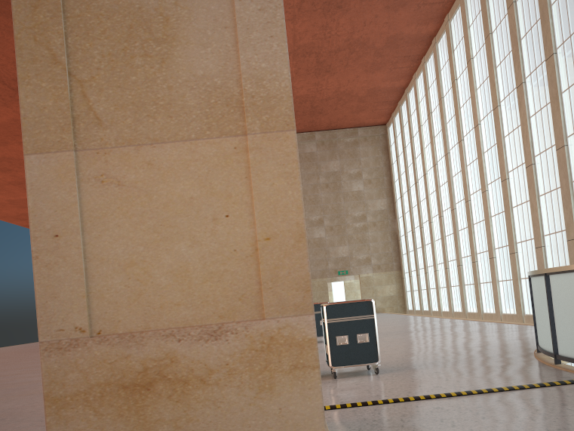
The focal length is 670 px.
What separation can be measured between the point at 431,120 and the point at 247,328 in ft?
132

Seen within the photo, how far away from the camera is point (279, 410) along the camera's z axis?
7.16m

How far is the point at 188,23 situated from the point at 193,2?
0.25m

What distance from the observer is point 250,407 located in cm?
716

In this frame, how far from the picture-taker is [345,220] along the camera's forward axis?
61.8m

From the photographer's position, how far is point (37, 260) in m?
7.38

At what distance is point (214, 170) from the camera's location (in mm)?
7543

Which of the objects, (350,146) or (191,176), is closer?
(191,176)

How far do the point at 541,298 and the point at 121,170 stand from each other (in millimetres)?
8657

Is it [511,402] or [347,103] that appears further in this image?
[347,103]

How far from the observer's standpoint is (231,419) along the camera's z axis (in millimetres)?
7147

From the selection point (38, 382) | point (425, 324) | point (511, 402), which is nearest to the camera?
point (511, 402)

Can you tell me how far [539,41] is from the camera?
26.9 metres

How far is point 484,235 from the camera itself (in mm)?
35892

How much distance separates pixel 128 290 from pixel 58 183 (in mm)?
1421

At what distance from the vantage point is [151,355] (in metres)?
7.24

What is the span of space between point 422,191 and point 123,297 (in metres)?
44.9

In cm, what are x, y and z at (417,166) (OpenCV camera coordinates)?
(1001, -373, 5140)

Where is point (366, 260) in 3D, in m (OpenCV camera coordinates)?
(7.32, 4.12, 61.33)

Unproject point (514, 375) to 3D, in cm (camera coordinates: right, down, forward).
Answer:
(389, 272, 1111)

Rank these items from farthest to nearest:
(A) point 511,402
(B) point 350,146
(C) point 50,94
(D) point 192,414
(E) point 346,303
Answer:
1. (B) point 350,146
2. (E) point 346,303
3. (A) point 511,402
4. (C) point 50,94
5. (D) point 192,414

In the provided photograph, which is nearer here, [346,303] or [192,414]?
[192,414]

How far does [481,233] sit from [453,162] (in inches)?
244
